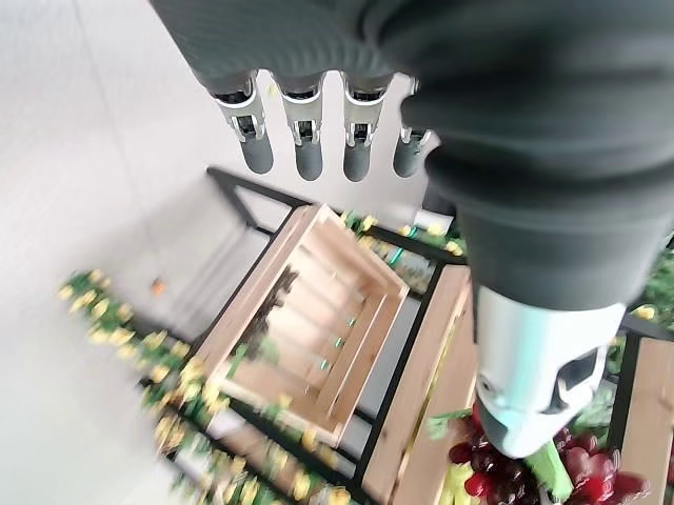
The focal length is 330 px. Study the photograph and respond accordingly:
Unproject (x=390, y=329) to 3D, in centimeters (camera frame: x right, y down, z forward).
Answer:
(14.4, 18.4, 103.1)

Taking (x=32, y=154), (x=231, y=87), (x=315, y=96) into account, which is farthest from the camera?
(x=32, y=154)

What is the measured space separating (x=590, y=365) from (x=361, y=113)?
0.409ft

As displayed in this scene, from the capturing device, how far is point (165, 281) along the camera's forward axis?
1090 millimetres

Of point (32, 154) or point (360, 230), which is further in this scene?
point (360, 230)

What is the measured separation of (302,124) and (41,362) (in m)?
1.021

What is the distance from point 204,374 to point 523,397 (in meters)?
0.733

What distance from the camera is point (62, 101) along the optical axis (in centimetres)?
72.4

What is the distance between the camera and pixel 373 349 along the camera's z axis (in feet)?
3.335

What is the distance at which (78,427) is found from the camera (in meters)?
0.939

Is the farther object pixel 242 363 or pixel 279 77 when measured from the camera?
pixel 242 363

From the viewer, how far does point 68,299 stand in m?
0.833

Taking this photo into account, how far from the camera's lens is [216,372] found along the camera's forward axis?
2.281 feet

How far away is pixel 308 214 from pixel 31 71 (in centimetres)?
67.3

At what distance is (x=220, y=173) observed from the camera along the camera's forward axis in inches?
44.99

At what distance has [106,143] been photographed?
824 millimetres

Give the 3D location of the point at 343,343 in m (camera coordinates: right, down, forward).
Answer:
(-0.002, 0.242, 1.101)

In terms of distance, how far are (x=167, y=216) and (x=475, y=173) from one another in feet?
3.730

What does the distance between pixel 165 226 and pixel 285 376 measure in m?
0.597

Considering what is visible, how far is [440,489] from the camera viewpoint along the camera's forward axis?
52.4cm

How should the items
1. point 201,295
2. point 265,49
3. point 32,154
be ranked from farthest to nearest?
point 201,295
point 32,154
point 265,49

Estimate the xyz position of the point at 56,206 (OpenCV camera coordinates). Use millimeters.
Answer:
(-666, -150, 763)

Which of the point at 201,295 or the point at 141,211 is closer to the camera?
the point at 141,211
